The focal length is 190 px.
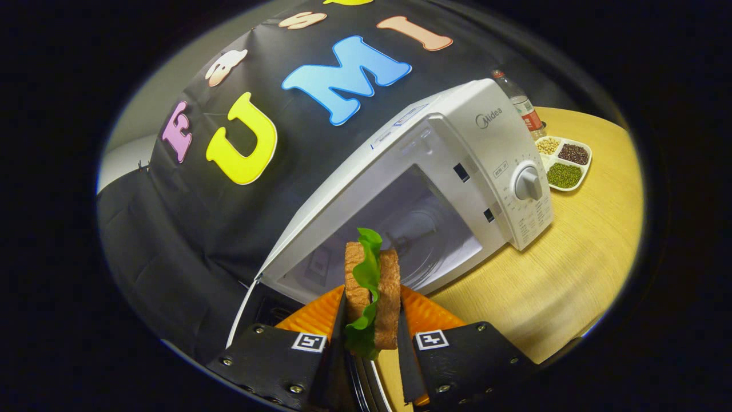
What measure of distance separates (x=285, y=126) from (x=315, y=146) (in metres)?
0.13

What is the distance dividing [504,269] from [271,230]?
2.260ft

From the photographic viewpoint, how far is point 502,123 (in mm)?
106

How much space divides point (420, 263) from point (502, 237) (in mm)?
142

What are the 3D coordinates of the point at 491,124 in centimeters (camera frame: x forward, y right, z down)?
(10.8, 9.8, -7.8)

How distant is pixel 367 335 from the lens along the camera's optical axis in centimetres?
9.6

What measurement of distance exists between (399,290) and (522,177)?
16.1cm

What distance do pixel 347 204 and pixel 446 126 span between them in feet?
0.37

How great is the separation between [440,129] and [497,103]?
0.201ft

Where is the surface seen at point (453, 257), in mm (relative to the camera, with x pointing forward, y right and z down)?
(254, 131, 83)

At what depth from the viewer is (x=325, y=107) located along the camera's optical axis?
0.45 metres

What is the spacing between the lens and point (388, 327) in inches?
3.89

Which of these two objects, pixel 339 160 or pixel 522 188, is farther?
pixel 339 160

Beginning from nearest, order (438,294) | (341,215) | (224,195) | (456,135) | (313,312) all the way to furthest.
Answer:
(313,312) < (456,135) < (341,215) < (438,294) < (224,195)

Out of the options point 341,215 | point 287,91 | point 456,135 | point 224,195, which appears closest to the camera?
point 456,135

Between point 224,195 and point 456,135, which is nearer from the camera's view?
point 456,135

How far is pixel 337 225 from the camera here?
17.1 cm

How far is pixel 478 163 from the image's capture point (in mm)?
131

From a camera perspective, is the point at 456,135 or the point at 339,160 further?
the point at 339,160

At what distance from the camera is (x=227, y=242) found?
61.9cm

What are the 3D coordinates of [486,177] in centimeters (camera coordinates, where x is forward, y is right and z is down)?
(13.8, 10.5, -3.3)

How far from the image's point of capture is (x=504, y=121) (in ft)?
0.34

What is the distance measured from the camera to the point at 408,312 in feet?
0.31
